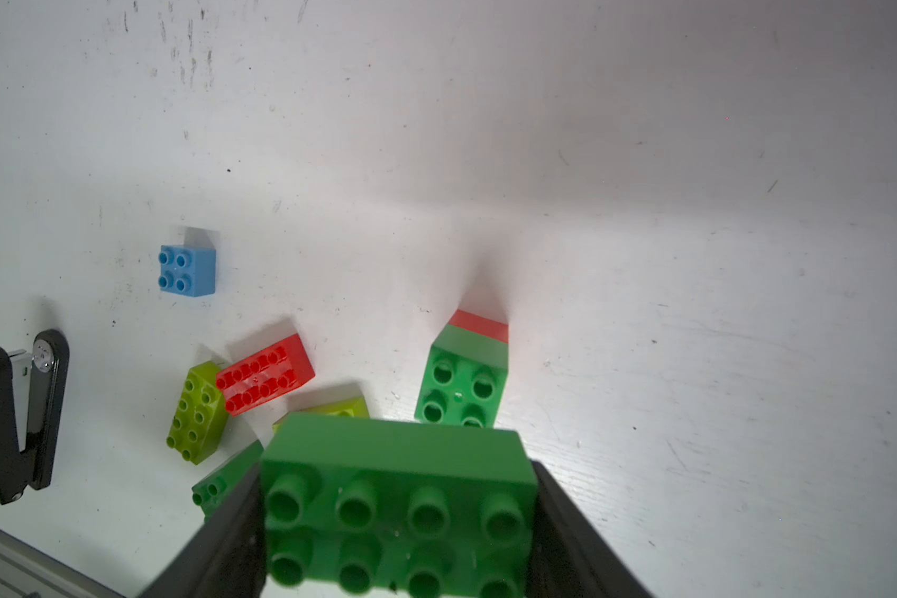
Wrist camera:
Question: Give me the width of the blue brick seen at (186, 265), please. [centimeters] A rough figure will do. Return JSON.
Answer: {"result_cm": 4}

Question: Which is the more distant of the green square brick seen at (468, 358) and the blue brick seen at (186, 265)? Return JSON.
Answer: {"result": "blue brick"}

